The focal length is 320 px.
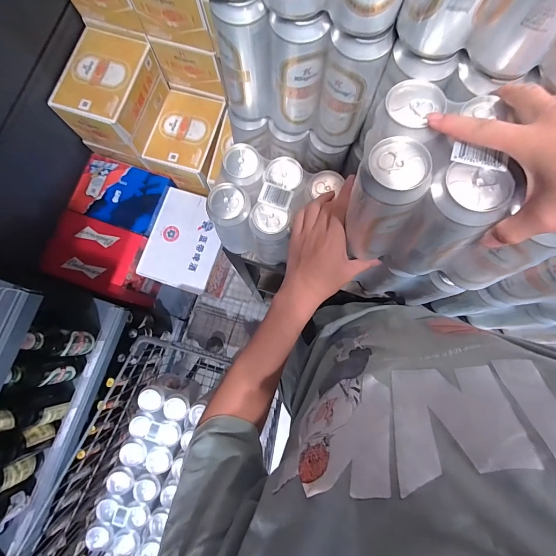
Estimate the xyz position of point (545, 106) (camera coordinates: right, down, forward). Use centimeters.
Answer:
(20.3, -13.0, 24.3)

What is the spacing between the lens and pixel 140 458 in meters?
0.783

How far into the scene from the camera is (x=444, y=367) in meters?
0.282

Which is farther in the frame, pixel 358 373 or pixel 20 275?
pixel 20 275

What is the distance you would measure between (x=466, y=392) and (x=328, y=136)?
0.364m

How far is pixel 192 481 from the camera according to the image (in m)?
0.321

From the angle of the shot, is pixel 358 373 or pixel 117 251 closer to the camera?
pixel 358 373

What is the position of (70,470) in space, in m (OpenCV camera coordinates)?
(-0.567, 0.525, 0.875)

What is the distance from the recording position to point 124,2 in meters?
0.869

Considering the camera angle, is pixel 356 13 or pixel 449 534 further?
pixel 356 13

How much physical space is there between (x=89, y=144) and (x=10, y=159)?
0.831 feet

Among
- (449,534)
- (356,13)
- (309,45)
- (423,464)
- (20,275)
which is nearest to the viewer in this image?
(449,534)

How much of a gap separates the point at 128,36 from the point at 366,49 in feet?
3.150

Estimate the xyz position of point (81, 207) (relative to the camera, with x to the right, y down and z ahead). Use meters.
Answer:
(-0.714, -0.257, 1.160)

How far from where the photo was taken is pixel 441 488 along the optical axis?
0.176 metres

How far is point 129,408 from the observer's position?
0.886 m

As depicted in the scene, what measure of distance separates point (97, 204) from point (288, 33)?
106.7 cm

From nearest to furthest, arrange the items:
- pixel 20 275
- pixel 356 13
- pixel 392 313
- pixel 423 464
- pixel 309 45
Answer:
pixel 423 464, pixel 356 13, pixel 309 45, pixel 392 313, pixel 20 275

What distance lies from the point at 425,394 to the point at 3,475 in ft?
3.100

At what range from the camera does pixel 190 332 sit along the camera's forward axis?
1.478m

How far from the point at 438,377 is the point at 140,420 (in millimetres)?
751

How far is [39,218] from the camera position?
1124 mm

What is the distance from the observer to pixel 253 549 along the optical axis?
21.3cm
